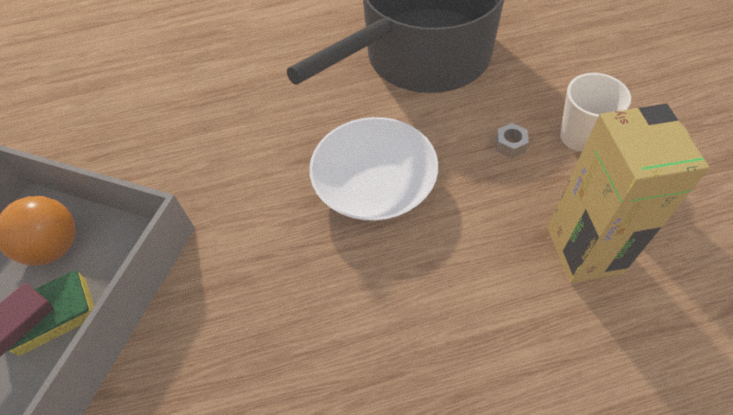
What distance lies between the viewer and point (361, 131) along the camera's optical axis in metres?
0.701

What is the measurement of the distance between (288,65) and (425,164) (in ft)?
0.979

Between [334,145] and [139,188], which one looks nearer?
[139,188]

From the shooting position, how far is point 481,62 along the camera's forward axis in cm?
75.8

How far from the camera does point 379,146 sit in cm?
70.5

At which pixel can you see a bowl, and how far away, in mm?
[373,169], 693 mm

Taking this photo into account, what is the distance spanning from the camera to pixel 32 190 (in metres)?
0.705

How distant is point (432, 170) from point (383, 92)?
18.3 centimetres

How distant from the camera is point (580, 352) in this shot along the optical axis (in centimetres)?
55.2

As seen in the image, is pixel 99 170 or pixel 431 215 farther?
pixel 99 170

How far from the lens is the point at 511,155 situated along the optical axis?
2.268 ft

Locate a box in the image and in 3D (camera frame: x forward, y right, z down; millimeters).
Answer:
(623,190), at (450, 221, -14)

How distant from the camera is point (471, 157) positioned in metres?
0.700

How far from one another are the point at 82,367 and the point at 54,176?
0.874 ft

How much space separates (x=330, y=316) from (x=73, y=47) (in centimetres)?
65.1

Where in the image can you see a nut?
(512, 134)

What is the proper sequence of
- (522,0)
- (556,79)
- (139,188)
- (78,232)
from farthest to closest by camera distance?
(522,0), (556,79), (78,232), (139,188)

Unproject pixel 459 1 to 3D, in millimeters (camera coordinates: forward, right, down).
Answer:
(841, 149, -331)

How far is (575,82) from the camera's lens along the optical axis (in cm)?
66.1

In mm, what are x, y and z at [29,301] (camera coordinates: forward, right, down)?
(549, -353, 98)

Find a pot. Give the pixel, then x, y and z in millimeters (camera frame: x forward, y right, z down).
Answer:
(417,47), at (700, 69, -214)
